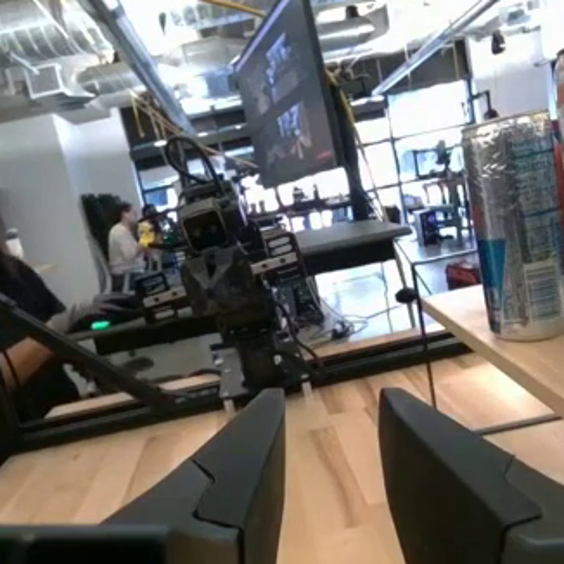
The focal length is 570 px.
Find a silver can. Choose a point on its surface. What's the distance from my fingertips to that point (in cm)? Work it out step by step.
Where the fingertips would meet: at (338, 410), depth ≈ 10.9 cm
Silver can: at (509, 142), depth ≈ 32.5 cm
Ahead = object depth - fingertip depth = 32.5 - 10.9 = 21.6 cm
Right of the fingertips ≈ 12.0 cm
Down from the fingertips ≈ -11.8 cm
Straight-line distance = sqrt(ahead^2 + right^2 + down^2) = sqrt(21.6^2 + 12.0^2 + (-11.8)^2) = 27.4 cm
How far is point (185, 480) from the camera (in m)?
0.069
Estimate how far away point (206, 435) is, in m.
0.689
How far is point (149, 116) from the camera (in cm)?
477.4
